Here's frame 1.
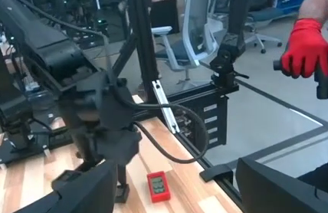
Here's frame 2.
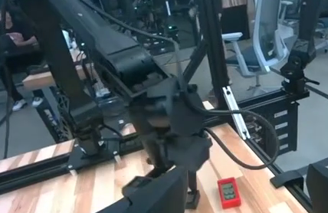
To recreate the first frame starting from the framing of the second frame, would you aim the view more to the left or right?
right

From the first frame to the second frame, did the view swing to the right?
no

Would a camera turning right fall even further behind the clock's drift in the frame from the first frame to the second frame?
no

